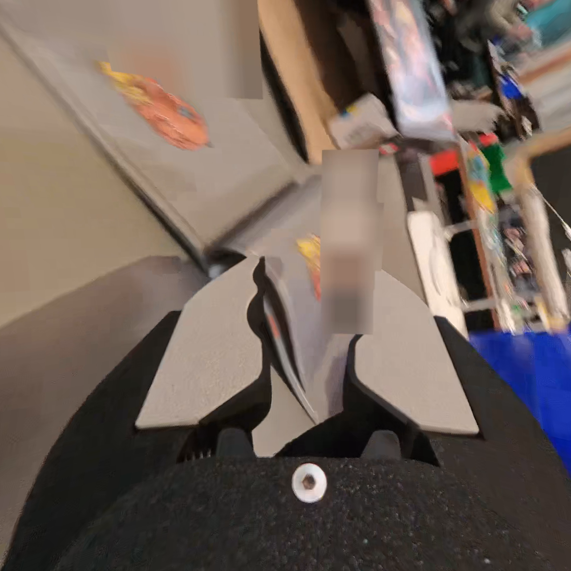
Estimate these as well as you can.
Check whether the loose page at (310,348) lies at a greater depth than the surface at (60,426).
yes
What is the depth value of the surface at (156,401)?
About 70 millimetres from the camera.
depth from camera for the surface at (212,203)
I'd estimate 208 millimetres.
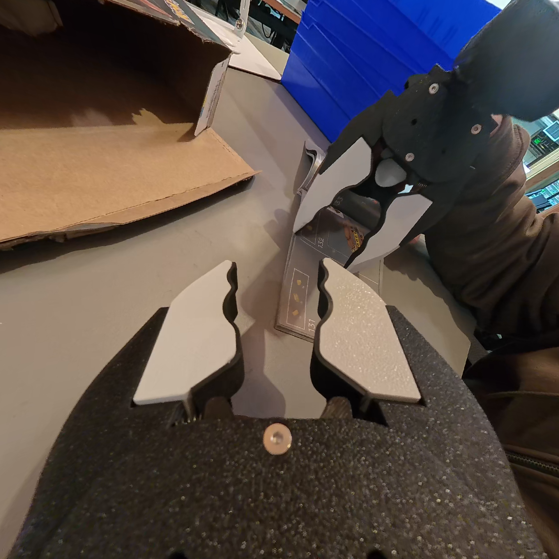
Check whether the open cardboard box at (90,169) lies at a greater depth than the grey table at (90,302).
yes
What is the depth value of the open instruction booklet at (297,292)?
About 209 millimetres from the camera.
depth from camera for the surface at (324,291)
I'd estimate 101 millimetres.
